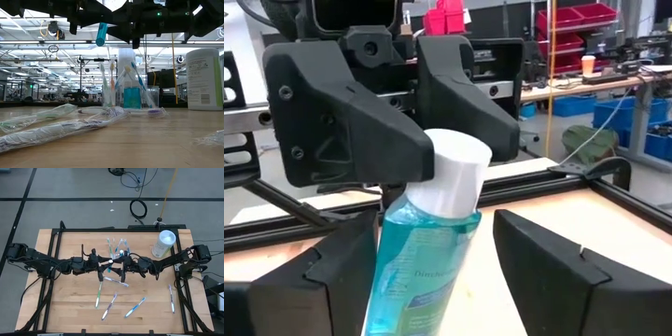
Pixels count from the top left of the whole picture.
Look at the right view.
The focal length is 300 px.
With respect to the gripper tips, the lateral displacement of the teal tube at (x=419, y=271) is 0.006 m to the left.
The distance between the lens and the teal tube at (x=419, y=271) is 0.096 m.
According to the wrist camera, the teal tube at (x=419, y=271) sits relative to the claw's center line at 0.009 m down.
